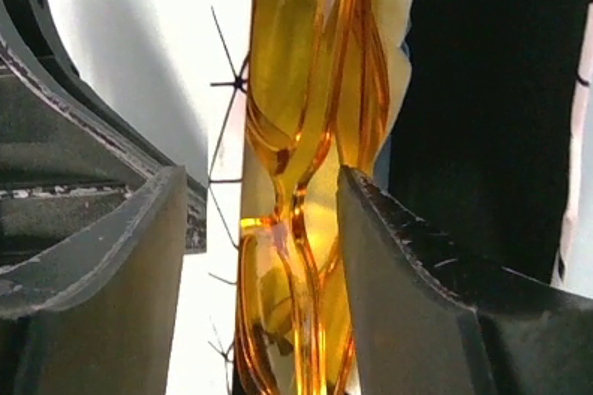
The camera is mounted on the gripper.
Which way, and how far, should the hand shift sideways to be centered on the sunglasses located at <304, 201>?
0.4 inches to the right

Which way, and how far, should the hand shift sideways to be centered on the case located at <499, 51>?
1.9 inches to the right

